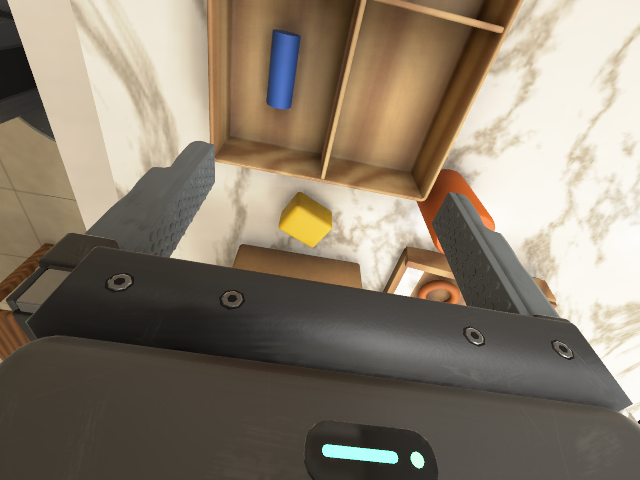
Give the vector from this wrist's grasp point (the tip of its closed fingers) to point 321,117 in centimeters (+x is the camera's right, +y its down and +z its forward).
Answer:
(-0.4, -6.8, 8.7)

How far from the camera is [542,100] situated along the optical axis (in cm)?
22.9

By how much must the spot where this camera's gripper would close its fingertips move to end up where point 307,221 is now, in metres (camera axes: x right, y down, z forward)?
(-0.016, 0.010, 0.118)

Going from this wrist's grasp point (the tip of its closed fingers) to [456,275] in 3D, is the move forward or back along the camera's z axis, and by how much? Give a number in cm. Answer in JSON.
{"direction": "back", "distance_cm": 2.0}

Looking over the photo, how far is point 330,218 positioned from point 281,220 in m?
0.044

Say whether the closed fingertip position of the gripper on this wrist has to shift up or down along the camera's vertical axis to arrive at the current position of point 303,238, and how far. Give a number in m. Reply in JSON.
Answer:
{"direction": "down", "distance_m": 0.024}

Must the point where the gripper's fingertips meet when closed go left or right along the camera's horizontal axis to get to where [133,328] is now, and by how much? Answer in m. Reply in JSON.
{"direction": "left", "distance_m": 0.037}

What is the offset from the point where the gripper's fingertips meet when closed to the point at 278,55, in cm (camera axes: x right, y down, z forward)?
(-3.2, -9.1, 4.6)

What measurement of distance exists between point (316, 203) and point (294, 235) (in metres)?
0.036

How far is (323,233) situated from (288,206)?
0.040 meters

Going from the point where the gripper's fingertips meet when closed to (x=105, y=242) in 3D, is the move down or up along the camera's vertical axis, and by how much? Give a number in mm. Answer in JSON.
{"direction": "down", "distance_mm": 26}

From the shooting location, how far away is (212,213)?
300 millimetres

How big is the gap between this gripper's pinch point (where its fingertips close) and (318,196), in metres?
0.136

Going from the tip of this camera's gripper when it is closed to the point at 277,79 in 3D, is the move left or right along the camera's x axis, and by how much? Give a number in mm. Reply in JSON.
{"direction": "left", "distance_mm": 34}

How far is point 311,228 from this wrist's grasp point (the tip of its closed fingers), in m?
0.125

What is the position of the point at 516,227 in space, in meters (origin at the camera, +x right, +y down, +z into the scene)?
(0.191, -0.012, 0.301)

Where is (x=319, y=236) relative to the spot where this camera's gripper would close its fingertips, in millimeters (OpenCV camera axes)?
(-6, 23, 128)

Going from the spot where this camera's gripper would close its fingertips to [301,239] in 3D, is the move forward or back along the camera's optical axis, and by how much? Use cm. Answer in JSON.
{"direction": "forward", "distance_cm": 13.1}

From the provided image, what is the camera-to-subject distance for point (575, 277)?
342 mm

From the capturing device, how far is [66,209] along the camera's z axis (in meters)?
1.460
